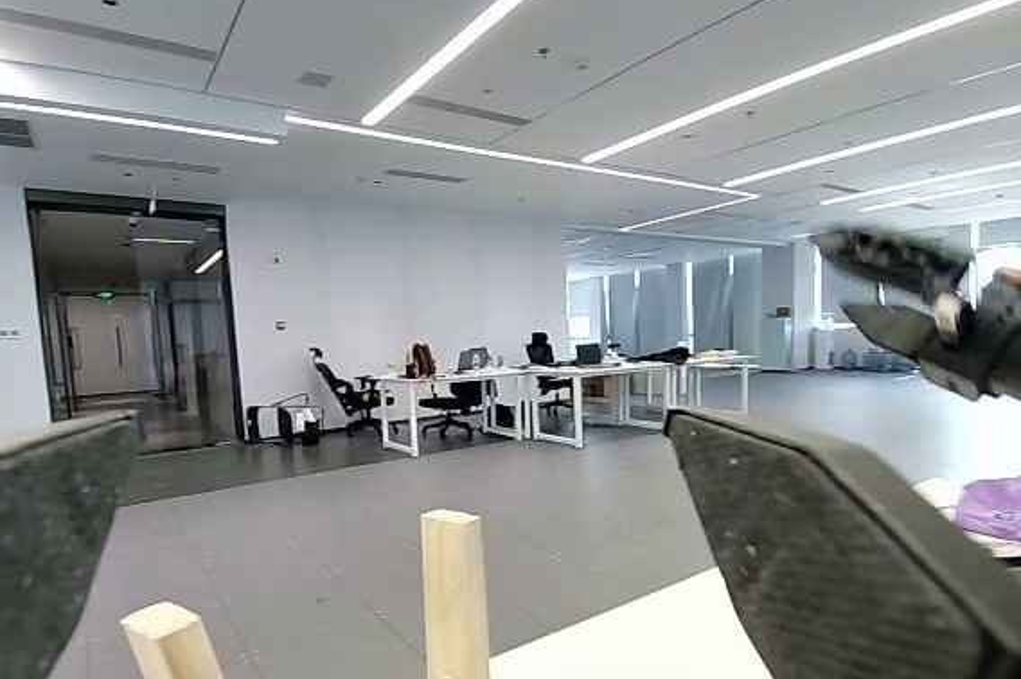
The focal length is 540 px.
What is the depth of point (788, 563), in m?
0.066
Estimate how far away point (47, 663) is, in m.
0.072
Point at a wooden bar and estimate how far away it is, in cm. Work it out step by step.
Position in the image: (452, 561)
Opposite edges: (427, 668), (488, 665)
Span in the image = sqrt((488 - 427)^2 + (668 - 665)^2) = 61 px
Physical span: about 3.4 cm
Distance = focal length * physical span / span in the image = 540 * 3.4 / 61 = 30.1 cm
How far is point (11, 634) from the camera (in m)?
0.063
